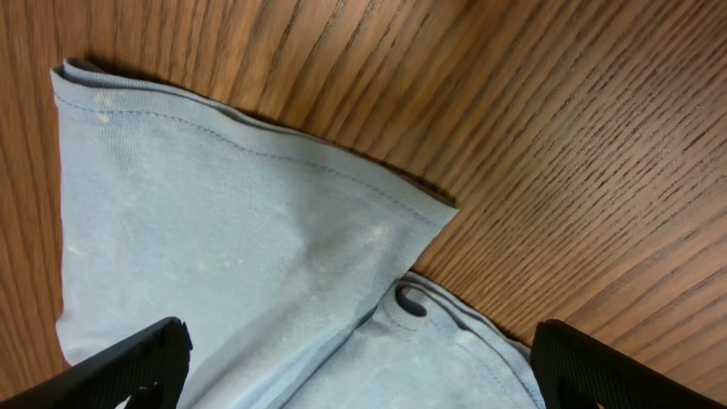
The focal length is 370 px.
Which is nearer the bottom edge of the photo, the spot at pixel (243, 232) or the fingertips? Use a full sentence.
The fingertips are closer to the bottom edge than the spot at pixel (243, 232).
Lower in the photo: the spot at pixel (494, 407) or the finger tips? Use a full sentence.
The spot at pixel (494, 407) is lower in the photo.
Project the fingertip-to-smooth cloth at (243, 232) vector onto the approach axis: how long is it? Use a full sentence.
The remaining forward travel before the fingers are even with the smooth cloth at (243, 232) is 70 mm.
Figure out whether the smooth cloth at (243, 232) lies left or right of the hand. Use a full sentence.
Horizontally, the smooth cloth at (243, 232) is offset from the gripper to the left.
